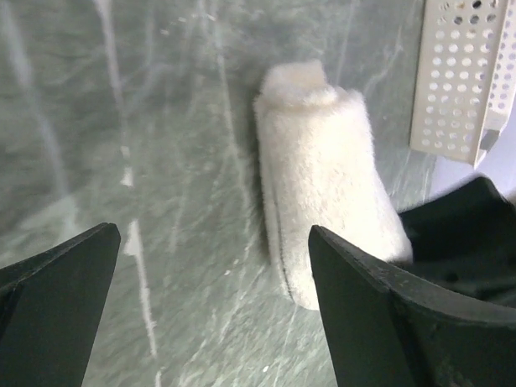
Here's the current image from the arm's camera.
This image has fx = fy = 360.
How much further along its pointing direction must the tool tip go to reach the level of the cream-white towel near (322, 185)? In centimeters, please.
5.9 cm
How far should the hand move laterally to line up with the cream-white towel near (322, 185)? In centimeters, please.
6.4 cm right
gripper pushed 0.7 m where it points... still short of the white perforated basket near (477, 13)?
No
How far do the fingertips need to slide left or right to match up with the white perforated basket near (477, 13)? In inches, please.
10.7 in right
